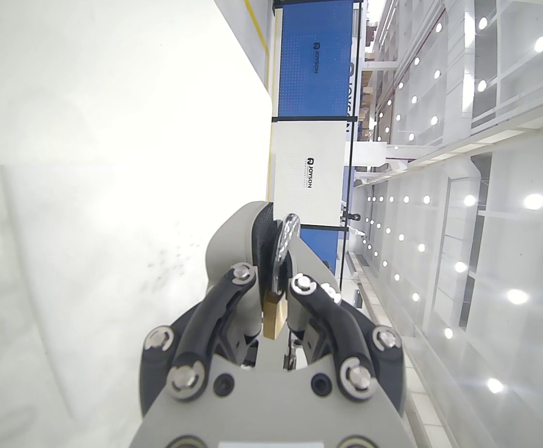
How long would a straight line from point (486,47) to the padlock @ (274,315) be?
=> About 5.53 meters.
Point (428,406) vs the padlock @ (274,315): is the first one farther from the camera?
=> Yes
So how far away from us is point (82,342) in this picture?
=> Looks like 0.18 meters.
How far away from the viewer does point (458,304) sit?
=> Its depth is about 4.14 meters.
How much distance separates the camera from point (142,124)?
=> Close to 0.21 meters.
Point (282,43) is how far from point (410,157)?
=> It comes to 3.82 meters.
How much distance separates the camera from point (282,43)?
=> It's about 2.79 meters away.
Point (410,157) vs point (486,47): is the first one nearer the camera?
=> No
